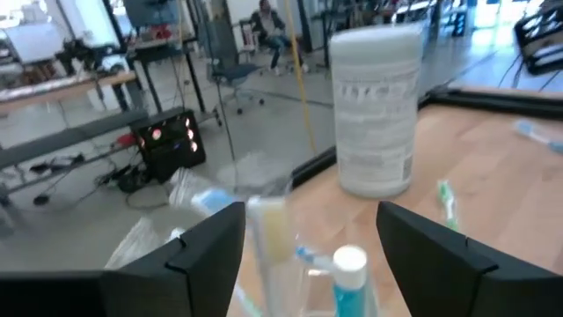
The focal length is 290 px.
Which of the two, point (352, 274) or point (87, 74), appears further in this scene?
point (87, 74)

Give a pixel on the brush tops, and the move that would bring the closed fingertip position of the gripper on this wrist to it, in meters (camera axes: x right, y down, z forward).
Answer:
[268,232], offset (-0.019, 0.021, 0.050)

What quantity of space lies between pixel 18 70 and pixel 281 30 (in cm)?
363.5

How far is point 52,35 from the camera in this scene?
362.8cm

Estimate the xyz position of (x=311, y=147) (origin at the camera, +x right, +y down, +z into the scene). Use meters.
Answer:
(0.237, -0.116, 2.411)

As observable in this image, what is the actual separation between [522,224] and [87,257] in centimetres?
196.6

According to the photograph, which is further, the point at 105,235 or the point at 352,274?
the point at 105,235

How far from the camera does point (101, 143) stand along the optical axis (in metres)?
2.519

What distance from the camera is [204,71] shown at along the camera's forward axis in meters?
3.585

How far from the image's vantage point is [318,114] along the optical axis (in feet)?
10.106

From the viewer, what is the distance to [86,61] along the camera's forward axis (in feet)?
7.466

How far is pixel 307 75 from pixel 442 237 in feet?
16.112

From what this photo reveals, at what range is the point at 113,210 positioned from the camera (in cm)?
201.6

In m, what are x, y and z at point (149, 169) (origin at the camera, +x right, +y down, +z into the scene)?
(-1.079, 0.066, 2.290)

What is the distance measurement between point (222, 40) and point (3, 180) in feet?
8.163

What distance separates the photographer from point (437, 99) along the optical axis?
0.668 meters

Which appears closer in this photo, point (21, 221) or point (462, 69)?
point (21, 221)

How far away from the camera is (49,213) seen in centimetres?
210.8
